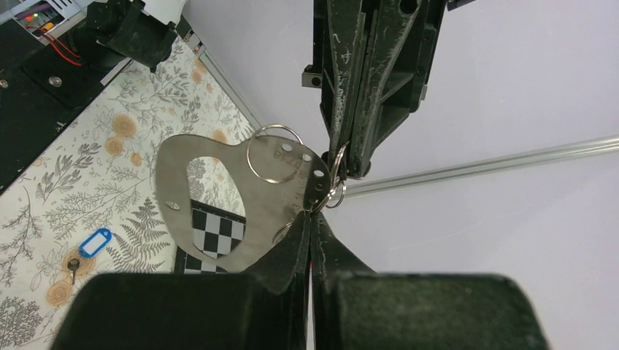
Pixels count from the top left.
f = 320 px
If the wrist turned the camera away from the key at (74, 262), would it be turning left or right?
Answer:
right
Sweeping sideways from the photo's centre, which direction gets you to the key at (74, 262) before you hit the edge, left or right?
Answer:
left
